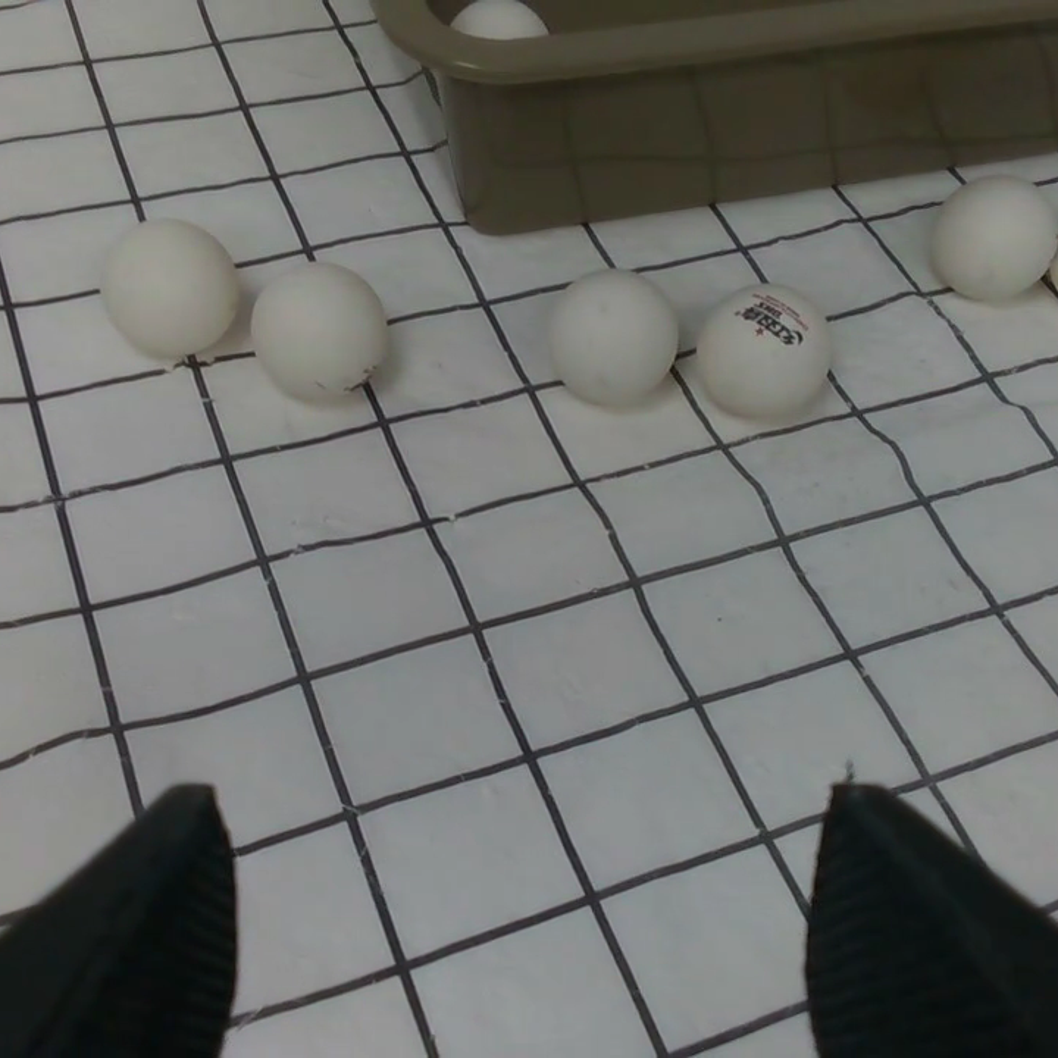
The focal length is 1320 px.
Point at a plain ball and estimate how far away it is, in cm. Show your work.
Position in the image: (169, 274)
Opposite edges: (120, 239), (220, 338)
Apparent size = sqrt((220 - 120)^2 + (338 - 239)^2) = 141 px
True size ≈ 4.1 cm
Distance from the camera = focal length * true size / apparent size = 1320 * 4.1 / 141 = 38.4 cm
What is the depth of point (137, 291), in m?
0.39
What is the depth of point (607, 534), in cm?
38.9
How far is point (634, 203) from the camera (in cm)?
46.2
